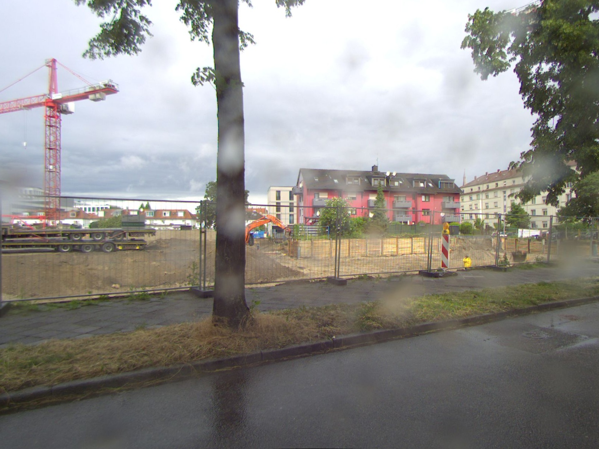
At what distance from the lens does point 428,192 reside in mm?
74816

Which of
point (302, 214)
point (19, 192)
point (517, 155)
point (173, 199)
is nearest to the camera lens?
point (19, 192)

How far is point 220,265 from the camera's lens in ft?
16.0

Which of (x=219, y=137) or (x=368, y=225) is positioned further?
(x=368, y=225)

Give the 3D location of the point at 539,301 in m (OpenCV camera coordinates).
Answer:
(5.02, 1.54, 7.45)

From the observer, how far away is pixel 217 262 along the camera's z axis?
16.1 ft

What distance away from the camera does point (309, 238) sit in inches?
1927

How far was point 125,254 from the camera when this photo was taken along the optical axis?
1145 inches

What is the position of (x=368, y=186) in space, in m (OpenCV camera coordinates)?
(13.80, -7.19, 72.20)

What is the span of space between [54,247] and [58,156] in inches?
2451

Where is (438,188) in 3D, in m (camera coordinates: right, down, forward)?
(28.93, -7.16, 75.39)

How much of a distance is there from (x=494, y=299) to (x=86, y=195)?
8120 mm

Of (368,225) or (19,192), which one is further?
(368,225)

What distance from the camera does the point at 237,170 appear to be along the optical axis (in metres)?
4.97

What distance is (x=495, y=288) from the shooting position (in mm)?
8421

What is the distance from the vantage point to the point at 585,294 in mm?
8357

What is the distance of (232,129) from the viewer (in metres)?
4.90

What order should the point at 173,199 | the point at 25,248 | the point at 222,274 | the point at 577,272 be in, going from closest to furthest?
the point at 222,274 < the point at 173,199 < the point at 577,272 < the point at 25,248

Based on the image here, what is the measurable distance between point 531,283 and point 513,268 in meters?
3.88

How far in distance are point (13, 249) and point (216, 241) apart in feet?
99.4

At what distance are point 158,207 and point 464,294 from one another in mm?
6614

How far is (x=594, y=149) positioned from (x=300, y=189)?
209 feet

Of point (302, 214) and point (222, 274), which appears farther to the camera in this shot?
point (302, 214)
